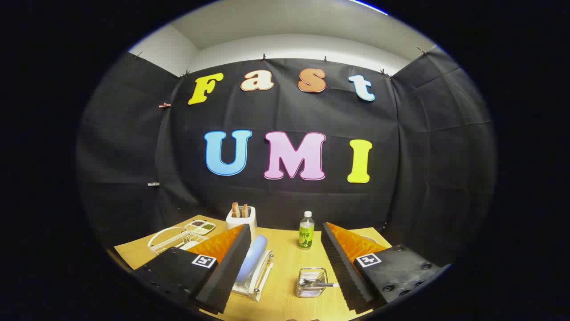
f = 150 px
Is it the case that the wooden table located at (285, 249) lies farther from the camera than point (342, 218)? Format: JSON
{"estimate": false}

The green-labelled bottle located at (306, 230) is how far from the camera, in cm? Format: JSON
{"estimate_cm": 51.3}

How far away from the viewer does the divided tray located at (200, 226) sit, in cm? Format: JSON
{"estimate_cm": 61.5}

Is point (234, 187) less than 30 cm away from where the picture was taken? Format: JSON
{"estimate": false}

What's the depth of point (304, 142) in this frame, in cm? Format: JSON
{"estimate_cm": 78.7}

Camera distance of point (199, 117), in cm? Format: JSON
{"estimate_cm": 78.0}

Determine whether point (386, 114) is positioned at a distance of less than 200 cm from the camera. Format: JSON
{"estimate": true}

